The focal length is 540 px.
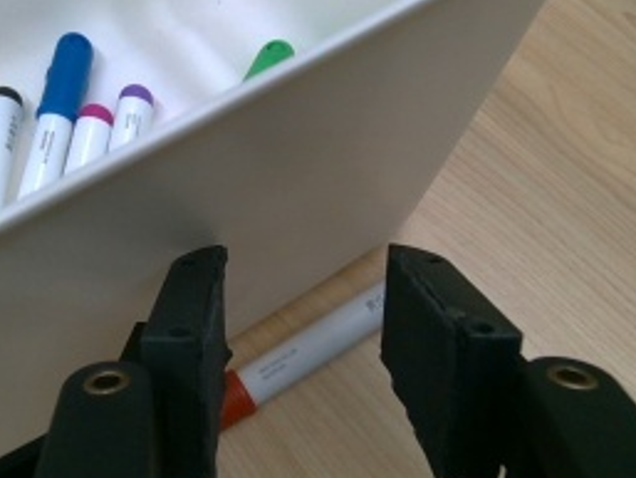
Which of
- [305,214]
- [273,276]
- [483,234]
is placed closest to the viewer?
[305,214]

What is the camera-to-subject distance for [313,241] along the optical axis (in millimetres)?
169

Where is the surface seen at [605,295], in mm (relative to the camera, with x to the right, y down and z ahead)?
(109, 22, 219)

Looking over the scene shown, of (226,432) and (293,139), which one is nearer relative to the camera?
(293,139)

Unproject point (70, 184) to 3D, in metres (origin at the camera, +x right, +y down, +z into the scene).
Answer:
(-0.032, -0.007, 0.066)

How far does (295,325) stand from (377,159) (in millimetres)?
84

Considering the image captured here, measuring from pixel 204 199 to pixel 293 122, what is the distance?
0.063 ft

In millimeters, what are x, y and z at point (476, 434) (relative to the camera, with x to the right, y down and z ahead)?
(23, 28, 80)

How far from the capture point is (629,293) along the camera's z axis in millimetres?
220

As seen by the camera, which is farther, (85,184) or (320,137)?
(320,137)

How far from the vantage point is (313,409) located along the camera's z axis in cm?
19.1

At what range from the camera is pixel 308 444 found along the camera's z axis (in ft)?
0.611

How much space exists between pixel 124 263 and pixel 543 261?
18.1 cm

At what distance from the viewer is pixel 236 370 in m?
0.182

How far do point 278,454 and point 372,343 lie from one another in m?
0.053

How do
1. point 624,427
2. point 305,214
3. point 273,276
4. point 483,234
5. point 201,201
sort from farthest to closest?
point 483,234
point 273,276
point 305,214
point 201,201
point 624,427

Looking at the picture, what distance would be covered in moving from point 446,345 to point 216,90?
0.598 feet

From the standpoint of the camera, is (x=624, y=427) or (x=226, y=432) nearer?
(x=624, y=427)

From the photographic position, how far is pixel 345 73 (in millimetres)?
85

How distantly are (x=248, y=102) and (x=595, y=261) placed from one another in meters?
0.192

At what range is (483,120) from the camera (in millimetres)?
246

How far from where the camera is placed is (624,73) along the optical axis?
0.262 m

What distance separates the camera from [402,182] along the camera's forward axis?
17.6cm
